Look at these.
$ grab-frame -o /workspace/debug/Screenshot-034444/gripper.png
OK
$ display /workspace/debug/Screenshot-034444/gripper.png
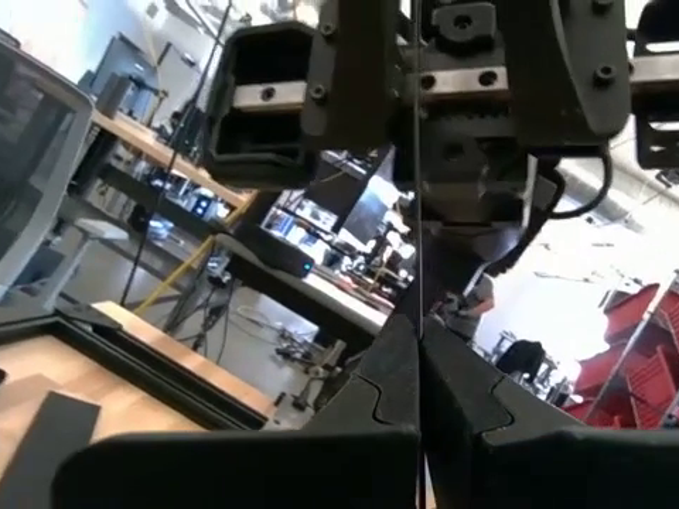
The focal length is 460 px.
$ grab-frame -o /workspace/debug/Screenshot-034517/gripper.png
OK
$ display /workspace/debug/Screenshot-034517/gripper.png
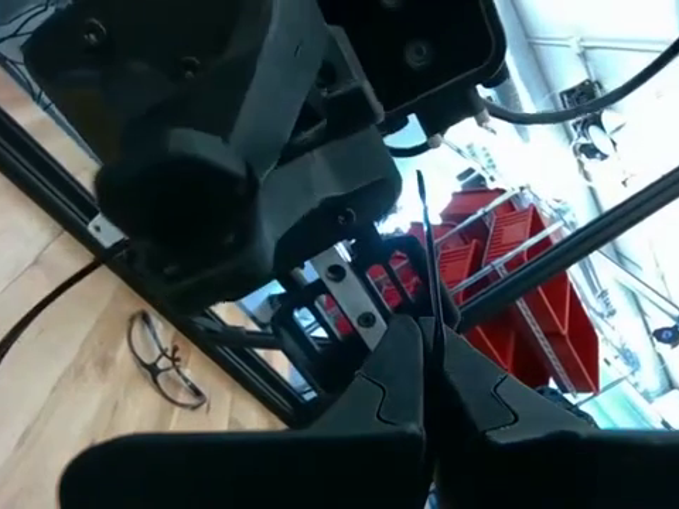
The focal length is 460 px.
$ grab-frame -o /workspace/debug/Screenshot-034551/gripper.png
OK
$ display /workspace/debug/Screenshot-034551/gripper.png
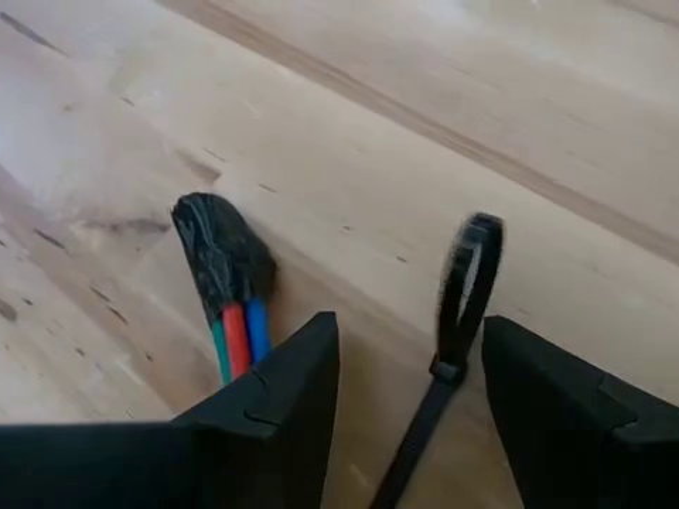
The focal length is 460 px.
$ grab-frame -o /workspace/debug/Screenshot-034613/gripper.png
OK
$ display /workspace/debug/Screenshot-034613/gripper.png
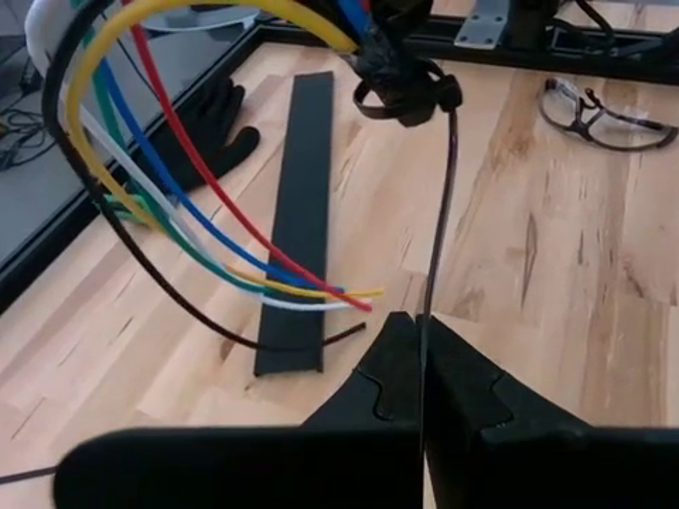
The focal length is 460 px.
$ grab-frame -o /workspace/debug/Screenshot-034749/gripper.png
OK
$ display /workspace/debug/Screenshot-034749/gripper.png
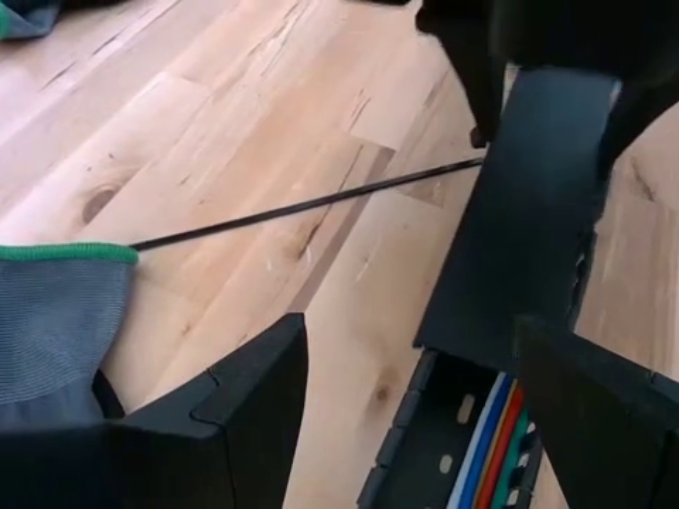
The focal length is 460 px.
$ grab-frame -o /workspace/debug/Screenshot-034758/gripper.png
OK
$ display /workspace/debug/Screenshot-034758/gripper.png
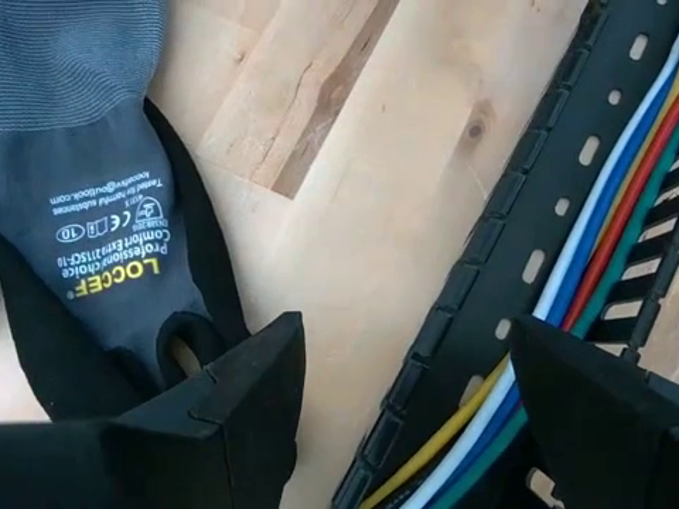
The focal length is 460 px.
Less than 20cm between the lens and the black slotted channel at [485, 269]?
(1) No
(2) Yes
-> 2
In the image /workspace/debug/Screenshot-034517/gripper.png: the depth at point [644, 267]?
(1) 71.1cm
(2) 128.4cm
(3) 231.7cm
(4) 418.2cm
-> 4
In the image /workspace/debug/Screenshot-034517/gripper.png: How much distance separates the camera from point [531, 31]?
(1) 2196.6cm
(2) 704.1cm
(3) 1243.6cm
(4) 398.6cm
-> 4
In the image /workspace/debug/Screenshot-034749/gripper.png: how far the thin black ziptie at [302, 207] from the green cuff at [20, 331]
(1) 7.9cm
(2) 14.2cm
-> 2
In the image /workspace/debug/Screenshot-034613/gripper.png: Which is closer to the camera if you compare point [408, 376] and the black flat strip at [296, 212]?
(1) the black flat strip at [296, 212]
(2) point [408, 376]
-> 2
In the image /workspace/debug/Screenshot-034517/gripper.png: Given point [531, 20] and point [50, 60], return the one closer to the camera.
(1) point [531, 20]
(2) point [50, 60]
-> 2
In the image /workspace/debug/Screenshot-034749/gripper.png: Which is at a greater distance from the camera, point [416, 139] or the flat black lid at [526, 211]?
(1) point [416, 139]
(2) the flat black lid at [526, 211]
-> 1
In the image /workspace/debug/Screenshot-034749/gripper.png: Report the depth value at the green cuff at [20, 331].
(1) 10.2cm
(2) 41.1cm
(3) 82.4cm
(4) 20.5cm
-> 4
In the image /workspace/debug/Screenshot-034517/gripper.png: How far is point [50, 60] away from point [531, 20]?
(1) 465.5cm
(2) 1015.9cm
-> 1
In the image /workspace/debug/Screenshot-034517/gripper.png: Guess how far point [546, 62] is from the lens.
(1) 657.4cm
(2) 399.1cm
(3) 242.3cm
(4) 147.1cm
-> 2
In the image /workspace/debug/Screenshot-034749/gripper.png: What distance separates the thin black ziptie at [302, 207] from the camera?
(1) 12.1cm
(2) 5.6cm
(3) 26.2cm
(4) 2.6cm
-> 3
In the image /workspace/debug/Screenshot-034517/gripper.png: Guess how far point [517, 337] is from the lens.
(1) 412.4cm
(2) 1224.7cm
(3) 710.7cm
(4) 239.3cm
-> 4
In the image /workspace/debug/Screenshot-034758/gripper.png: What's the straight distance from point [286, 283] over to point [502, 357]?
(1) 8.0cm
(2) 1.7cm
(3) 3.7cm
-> 1
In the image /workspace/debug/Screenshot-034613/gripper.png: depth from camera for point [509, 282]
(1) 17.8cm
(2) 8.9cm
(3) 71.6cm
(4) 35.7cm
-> 4
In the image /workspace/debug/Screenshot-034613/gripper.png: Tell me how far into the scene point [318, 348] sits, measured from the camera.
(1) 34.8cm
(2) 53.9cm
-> 1
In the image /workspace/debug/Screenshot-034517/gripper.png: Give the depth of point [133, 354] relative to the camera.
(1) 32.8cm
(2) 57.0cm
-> 2
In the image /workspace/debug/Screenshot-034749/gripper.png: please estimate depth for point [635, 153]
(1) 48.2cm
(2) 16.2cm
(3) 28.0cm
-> 3
